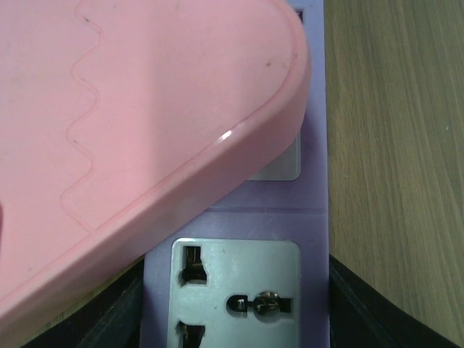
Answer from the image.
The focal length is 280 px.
how far is the hand from the socket located at (x=245, y=304) at the finger tips
I need it in centimetres. 2 cm
How should the TCP move vertically in its camera image, up or down, to point straight at the pink block? Up
For alignment with the purple power strip, how much vertical motion in the tool frame does the gripper need, in centimetres? 3 cm up
